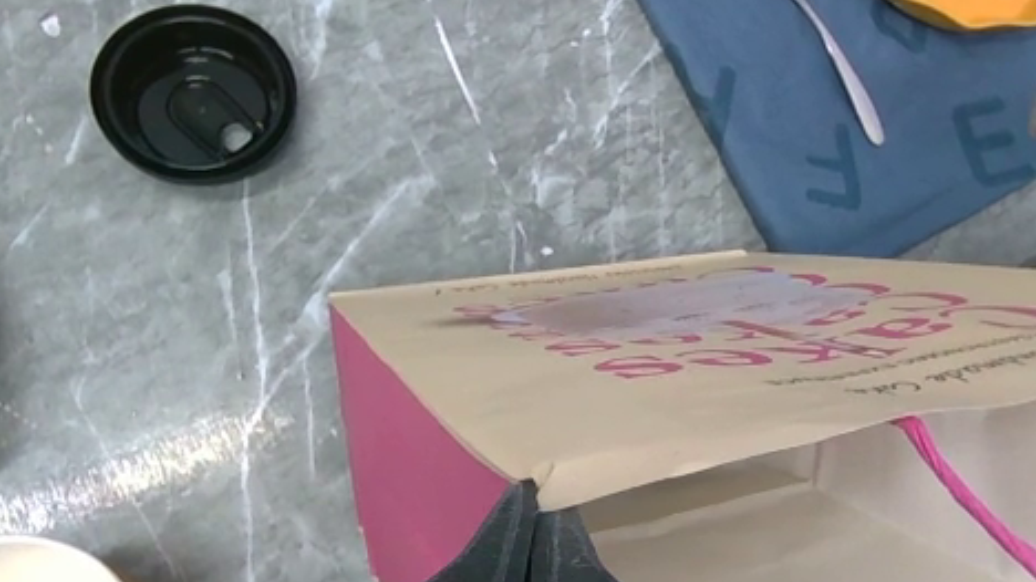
### Does the black lid at pixel x=193, y=82 measure less than 2in from side to side?
No.

### Which is closer: the paper bag, the black lid at pixel x=193, y=82?
The paper bag.

